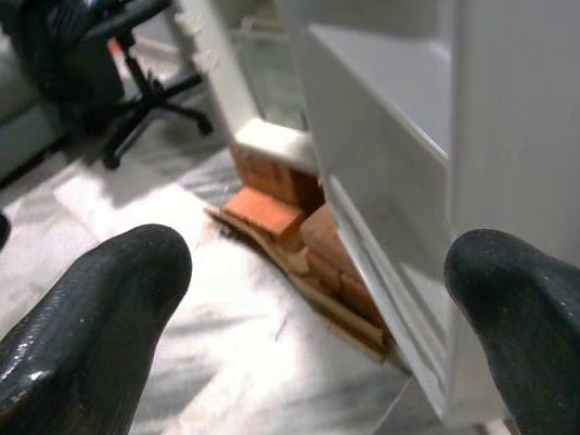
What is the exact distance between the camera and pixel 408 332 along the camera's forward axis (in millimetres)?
554

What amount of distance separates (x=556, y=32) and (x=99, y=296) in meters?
0.187

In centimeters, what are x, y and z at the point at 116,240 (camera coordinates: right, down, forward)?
(-3.3, 0.4, 8.3)

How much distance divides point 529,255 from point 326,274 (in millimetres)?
798

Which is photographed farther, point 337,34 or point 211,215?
point 211,215

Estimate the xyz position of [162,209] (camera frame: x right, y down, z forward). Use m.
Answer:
(-0.372, -0.021, 1.274)

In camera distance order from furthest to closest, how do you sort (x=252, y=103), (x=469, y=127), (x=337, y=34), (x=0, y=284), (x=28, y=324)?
(x=0, y=284)
(x=252, y=103)
(x=337, y=34)
(x=469, y=127)
(x=28, y=324)

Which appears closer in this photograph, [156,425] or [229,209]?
[156,425]

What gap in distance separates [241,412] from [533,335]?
2.715 feet

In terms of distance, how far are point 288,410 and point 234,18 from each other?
30.66 inches

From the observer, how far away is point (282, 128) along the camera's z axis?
3.255 feet

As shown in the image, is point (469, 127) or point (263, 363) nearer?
point (469, 127)

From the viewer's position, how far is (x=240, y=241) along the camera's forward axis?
43.57 inches

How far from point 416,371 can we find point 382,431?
0.265m

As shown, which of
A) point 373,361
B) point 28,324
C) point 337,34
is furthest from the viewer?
point 373,361

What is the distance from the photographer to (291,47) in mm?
510

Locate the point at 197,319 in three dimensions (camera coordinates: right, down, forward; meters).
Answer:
(-0.206, 0.227, 0.975)

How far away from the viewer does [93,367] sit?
0.061 meters

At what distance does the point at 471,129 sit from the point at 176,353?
86.0 cm

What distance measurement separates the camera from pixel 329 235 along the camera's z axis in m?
0.819

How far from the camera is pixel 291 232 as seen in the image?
1.035 metres

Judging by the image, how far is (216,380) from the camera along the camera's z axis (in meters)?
0.866

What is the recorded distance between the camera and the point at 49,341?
59 mm
